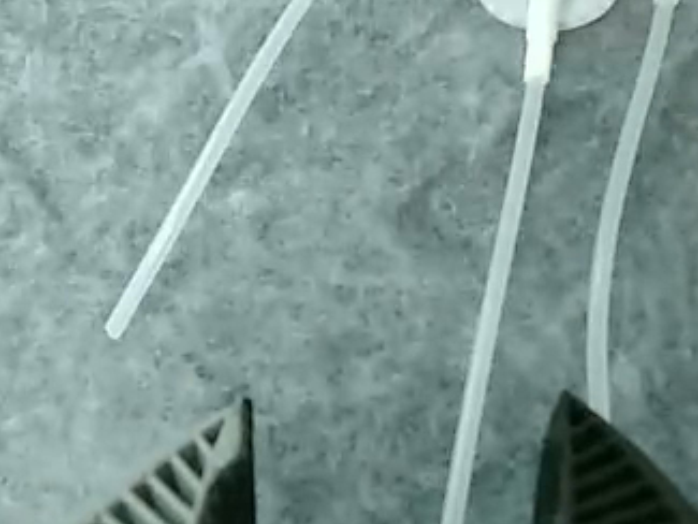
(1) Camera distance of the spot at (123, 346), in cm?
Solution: 17.0 cm
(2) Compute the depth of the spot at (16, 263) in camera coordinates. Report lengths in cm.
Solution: 17.6 cm
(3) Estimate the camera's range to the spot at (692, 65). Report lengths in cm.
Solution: 17.8 cm
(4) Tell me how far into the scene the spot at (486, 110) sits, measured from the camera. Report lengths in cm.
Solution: 17.8 cm
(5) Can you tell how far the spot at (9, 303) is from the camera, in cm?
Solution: 17.4 cm
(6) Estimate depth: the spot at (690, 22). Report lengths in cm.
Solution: 18.0 cm
